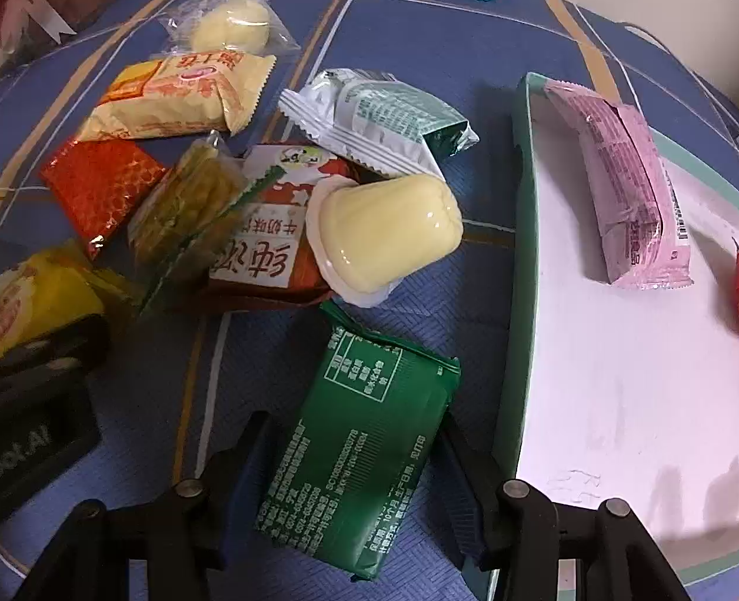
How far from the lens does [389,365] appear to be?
4.01 inches

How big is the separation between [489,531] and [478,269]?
0.101 meters

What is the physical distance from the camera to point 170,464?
4.33 inches

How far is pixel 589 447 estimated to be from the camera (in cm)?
11.6

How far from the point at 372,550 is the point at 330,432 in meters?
0.037

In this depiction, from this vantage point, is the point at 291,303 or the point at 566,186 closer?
the point at 291,303

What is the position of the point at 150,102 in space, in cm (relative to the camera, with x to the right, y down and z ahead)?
(-10.3, -9.8, 13.2)

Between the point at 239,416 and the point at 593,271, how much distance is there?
0.160 m

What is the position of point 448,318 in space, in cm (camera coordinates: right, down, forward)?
(2.9, 0.7, 13.4)

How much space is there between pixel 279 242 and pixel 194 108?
0.300 ft

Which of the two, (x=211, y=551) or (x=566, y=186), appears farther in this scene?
(x=566, y=186)

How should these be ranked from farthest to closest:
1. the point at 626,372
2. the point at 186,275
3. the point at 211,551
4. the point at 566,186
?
the point at 566,186
the point at 626,372
the point at 186,275
the point at 211,551

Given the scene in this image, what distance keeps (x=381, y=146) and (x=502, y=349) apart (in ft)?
0.282

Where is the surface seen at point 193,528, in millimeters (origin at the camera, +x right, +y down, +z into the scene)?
(-36, 47, 58)

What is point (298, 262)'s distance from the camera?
113 mm

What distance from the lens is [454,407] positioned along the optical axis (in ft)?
0.402

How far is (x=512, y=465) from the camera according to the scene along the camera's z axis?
9.0 cm

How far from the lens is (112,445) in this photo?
0.110 m

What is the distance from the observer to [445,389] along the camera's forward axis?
10.0cm

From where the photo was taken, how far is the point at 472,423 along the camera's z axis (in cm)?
12.1

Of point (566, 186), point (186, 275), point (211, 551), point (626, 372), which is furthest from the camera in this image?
point (566, 186)

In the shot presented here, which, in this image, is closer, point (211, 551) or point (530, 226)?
point (211, 551)

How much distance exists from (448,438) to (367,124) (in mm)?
106
